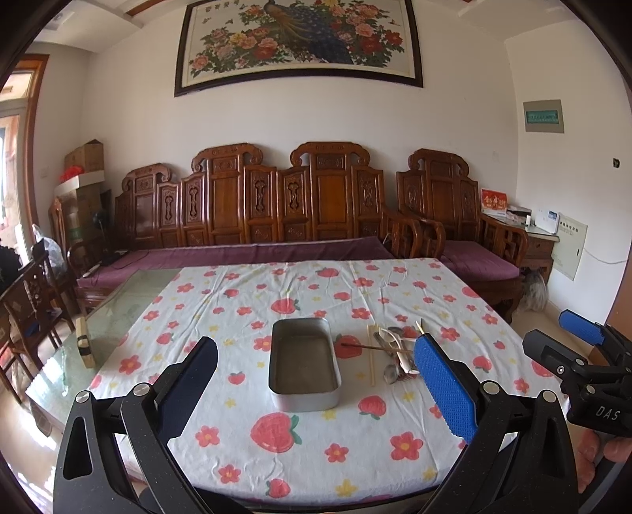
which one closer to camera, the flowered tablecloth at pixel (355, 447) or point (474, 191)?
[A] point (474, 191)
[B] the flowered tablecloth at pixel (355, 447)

B

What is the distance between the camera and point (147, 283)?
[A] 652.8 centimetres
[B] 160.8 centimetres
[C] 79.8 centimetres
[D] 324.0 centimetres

C

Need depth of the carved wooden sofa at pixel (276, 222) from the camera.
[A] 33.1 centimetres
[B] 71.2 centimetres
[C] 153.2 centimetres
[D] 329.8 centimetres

C

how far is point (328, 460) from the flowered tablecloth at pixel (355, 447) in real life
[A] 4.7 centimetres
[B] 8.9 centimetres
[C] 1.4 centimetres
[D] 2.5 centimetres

A

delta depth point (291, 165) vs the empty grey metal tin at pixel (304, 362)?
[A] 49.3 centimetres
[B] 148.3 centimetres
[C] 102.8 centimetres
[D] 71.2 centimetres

C

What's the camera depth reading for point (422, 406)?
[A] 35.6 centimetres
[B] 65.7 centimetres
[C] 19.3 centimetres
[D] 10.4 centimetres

A

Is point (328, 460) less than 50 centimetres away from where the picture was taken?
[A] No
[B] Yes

B

